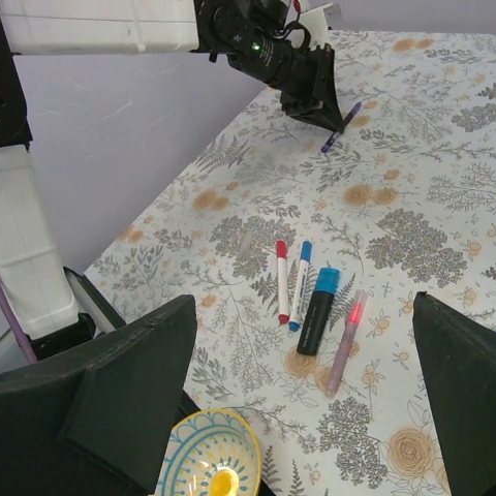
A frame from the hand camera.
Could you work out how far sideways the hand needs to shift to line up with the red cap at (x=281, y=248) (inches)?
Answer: Close to 1.4 inches to the left.
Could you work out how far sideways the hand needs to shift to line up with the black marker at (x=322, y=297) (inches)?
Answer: Close to 0.7 inches to the right.
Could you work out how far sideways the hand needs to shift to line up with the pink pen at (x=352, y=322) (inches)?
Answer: Close to 1.9 inches to the right.
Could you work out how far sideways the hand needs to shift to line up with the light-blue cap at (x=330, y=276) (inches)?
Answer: Close to 1.0 inches to the right.
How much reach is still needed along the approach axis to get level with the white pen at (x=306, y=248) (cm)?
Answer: 26.4 centimetres ahead.
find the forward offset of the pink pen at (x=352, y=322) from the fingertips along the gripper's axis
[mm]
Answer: Around 144 millimetres forward.
